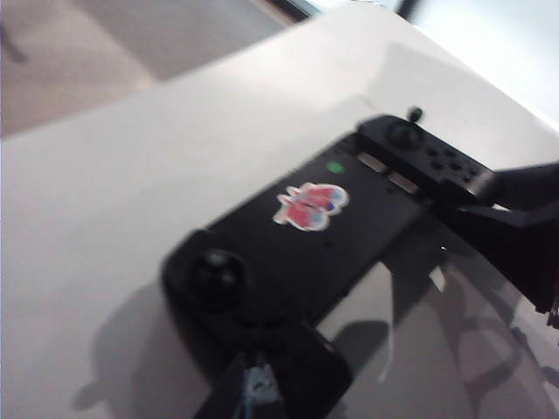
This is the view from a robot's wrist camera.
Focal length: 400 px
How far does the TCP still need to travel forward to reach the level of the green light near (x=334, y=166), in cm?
18.0cm

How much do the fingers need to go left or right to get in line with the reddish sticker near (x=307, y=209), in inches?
Right by 0.8in

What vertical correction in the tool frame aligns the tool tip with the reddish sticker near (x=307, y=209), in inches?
Down by 1.3in

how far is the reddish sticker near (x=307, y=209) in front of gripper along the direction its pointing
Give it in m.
0.142m

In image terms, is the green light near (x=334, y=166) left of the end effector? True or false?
False

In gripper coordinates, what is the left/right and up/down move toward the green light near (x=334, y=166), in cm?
Right by 3.9cm; down by 2.2cm

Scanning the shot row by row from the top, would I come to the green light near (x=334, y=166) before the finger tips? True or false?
True

